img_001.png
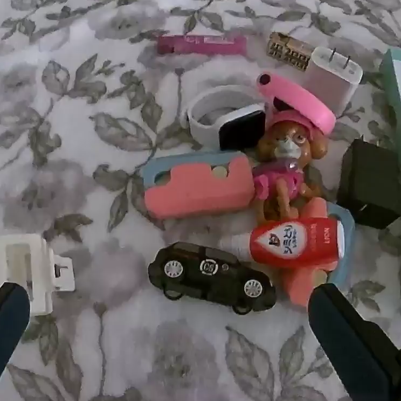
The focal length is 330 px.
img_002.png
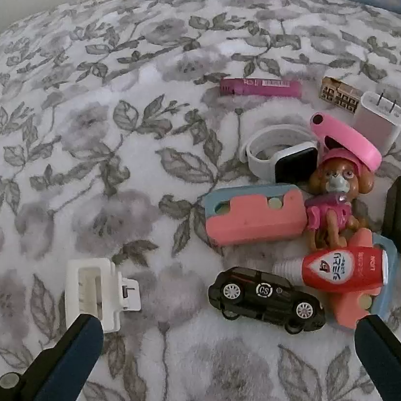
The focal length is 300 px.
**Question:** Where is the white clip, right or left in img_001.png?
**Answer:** left

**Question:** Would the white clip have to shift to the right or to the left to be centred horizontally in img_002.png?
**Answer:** right

